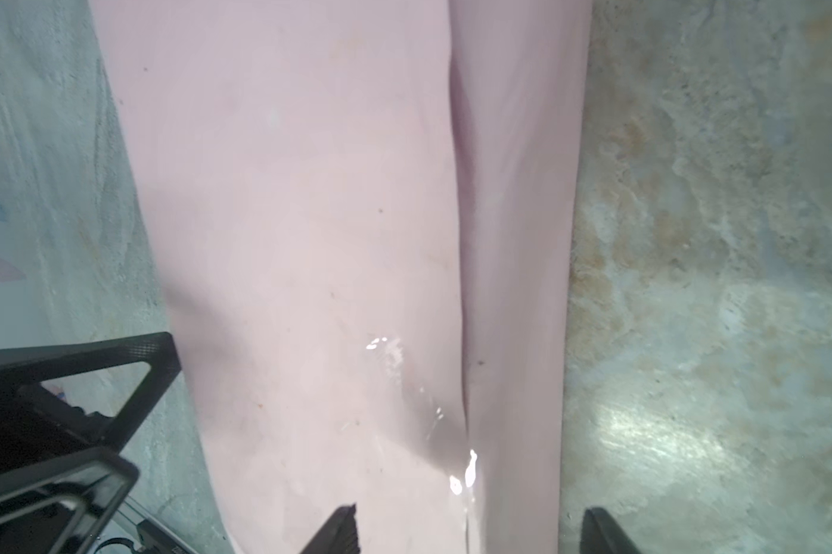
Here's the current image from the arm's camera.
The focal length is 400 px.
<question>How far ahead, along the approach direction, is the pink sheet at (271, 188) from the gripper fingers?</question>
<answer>4.7 cm</answer>
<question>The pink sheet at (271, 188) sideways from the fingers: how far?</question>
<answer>5.1 cm left</answer>
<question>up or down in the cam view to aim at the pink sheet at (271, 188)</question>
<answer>up</answer>
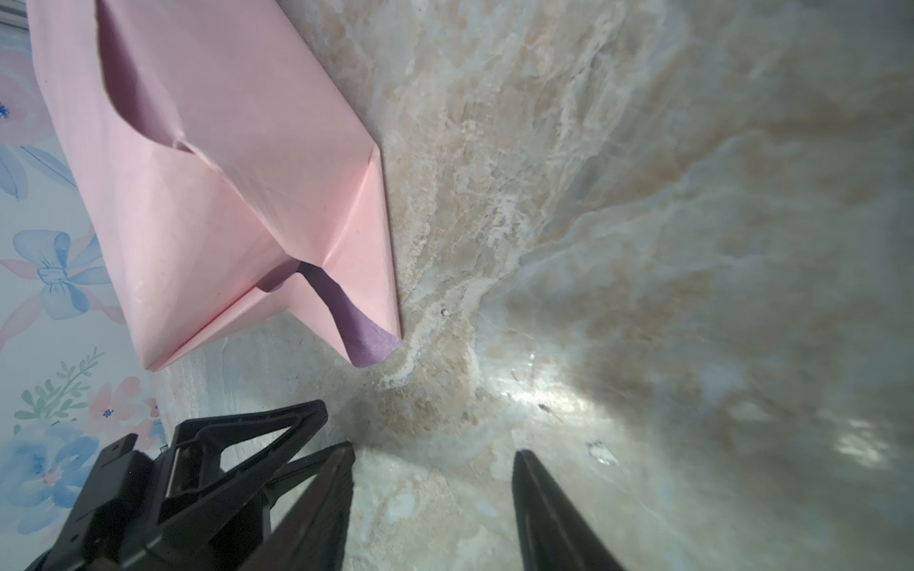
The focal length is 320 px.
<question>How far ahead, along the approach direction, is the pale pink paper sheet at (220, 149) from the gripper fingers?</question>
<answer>4.9 cm</answer>
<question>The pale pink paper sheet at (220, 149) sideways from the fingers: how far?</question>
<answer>6.6 cm left</answer>
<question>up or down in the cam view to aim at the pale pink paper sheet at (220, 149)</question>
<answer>up</answer>
